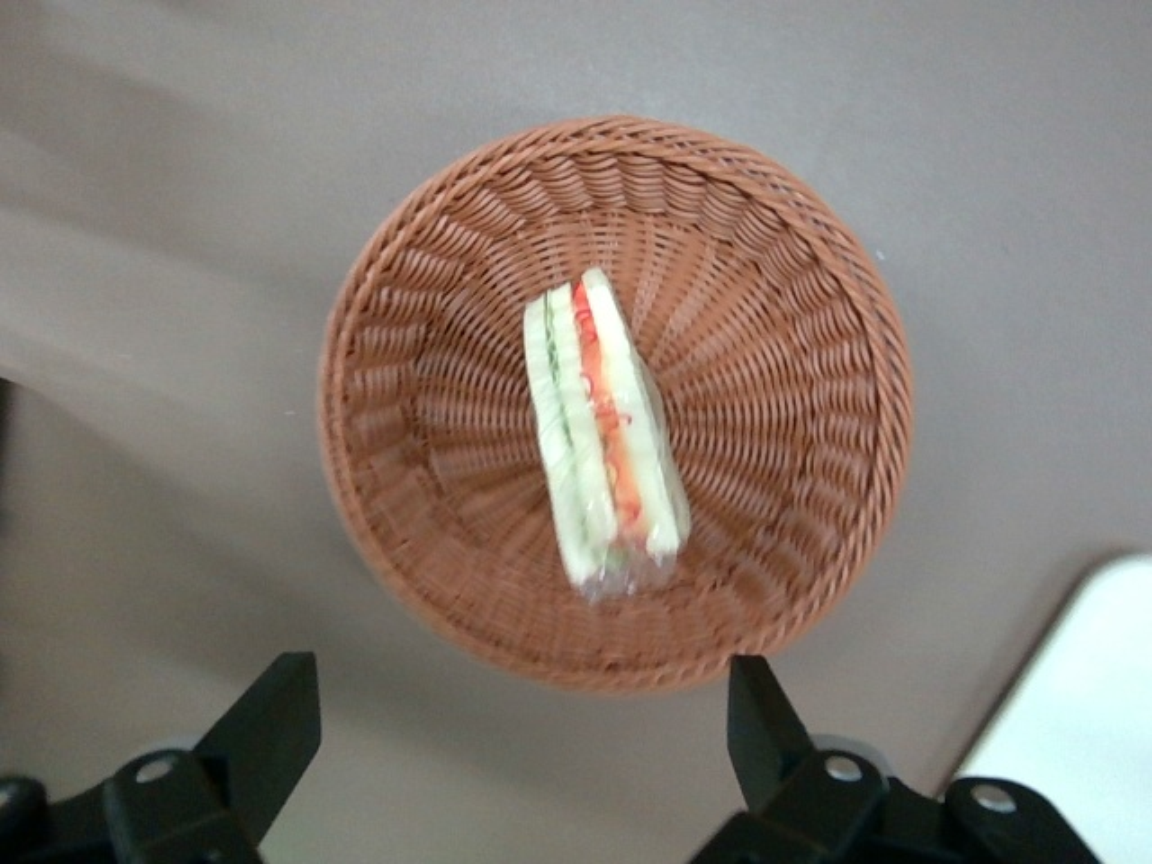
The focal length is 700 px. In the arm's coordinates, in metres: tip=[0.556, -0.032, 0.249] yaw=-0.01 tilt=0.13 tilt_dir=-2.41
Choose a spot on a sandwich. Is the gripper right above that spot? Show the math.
Sandwich: pixel (602, 434)
Where the gripper would land: (580, 489)
Gap right in the image ≈ 0.008 m
Gap up in the image ≈ 0.019 m
Image right, in the arm's axes = (cos(yaw), sin(yaw)) = (cos(-0.01), sin(-0.01)) = (1.000, -0.010)
Image up, in the arm's axes = (-sin(yaw), cos(yaw)) = (0.010, 1.000)
Move = gap right * image right + gap up * image up = 0.008 * (1.000, -0.010) + 0.019 * (0.010, 1.000) = (0.008, 0.019) m
Target = tip + move = (0.556, -0.032) + (0.008, 0.019) = (0.564, -0.013) m
Length of the move = sqrt(0.008^2 + 0.019^2) = 0.021 m
Lined up (within 0.02 m)? 0.021 >= 0.02, so no
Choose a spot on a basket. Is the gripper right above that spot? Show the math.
Basket: pixel (792, 542)
Where the gripper would land: (580, 489)
Gap right in the image ≈ 0.107 m
Gap up in the image ≈ -0.059 m
Image right, in the arm's axes = (cos(yaw), sin(yaw)) = (cos(-0.01), sin(-0.01)) = (1.000, -0.010)
Image up, in the arm's axes = (-sin(yaw), cos(yaw)) = (0.010, 1.000)
Move = gap right * image right + gap up * image up = 0.107 * (1.000, -0.010) + (-0.059) * (0.010, 1.000) = (0.106, -0.060) m
Target = tip + move = (0.556, -0.032) + (0.106, -0.060) = (0.662, -0.092) m
Length of the move = sqrt(0.106^2 + (-0.060)^2) = 0.122 m
Lined up (within 0.02 m)? 0.122 >= 0.02, so no
